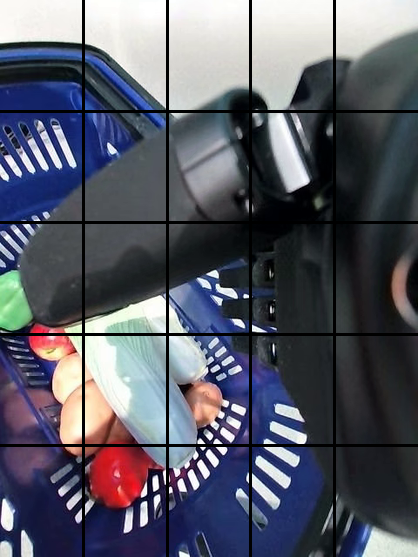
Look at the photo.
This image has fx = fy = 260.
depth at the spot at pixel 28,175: 0.295 meters
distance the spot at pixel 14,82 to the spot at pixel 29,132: 0.046 meters
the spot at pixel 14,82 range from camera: 0.224 meters
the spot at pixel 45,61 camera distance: 0.217 meters
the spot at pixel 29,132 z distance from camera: 0.262 meters
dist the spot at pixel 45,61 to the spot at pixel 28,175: 0.120 meters
